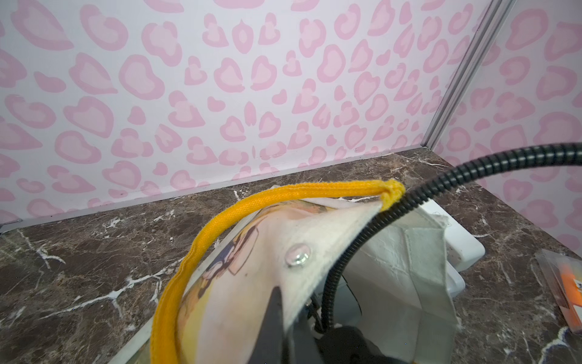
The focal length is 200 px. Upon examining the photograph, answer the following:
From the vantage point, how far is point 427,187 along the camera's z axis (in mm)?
94

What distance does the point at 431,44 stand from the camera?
50.7 centimetres

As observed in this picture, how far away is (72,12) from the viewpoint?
303 millimetres

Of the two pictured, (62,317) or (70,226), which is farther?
(70,226)

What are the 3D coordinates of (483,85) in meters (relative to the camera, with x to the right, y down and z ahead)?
(0.540, -0.243, 0.548)

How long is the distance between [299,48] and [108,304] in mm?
556

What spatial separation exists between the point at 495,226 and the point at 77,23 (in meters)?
0.859

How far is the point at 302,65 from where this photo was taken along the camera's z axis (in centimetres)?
44.7

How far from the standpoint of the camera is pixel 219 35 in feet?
1.222

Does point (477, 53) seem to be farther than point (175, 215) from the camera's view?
Yes

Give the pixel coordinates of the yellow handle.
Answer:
[220,220]

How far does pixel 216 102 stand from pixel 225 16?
0.144 metres

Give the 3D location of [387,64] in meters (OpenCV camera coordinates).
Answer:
(0.255, -0.272, 0.503)

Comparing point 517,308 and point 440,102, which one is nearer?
point 517,308

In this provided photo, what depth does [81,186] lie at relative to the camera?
457mm

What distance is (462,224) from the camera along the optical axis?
17.82 inches

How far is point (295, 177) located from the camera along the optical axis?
0.556 meters

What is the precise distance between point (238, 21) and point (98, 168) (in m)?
0.413
